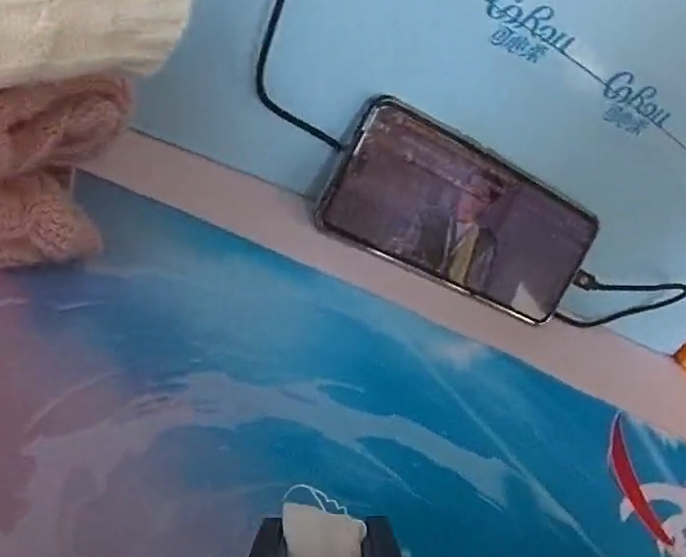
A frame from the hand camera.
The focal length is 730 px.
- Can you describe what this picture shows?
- A phone with a cable plugged in lies on a pale blue and pink surface beside a colourful blue printed area, with knitted fabric at the upper left and part of a gripper at the bottom.
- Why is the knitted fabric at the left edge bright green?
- It isn't green; it's pink and cream.
- I want to know how far the phone at x=452, y=207 is from the camera.
- 38.7cm
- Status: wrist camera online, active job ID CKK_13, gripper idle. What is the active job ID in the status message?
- The active job ID is CKK_13.
- Under 90cm from the camera, the spot at pixel x=367, y=234? Write 1 for yes and 0 for no.
- 1
- Say how far the phone at x=452, y=207 is from the printed mat at x=36, y=407.
- 25.7cm
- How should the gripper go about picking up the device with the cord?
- Unplug the cord first, then grip the device gently by its edges without pressing on the screen.
